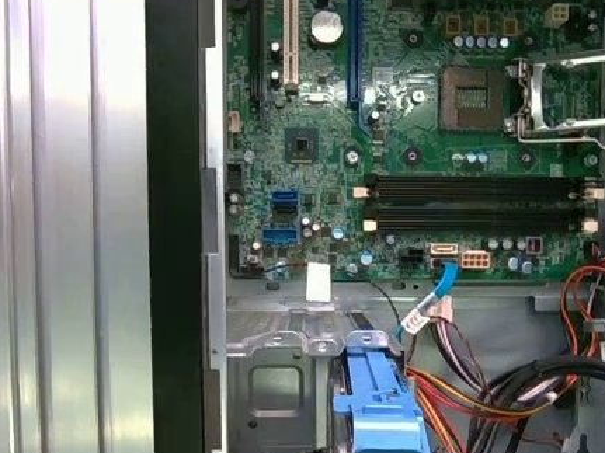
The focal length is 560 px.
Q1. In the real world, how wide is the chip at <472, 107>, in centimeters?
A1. 4.1

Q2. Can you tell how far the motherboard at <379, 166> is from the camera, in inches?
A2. 14.0

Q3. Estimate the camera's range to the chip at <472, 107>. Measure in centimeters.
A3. 35.6

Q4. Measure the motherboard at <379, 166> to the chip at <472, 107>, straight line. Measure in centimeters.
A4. 7.1

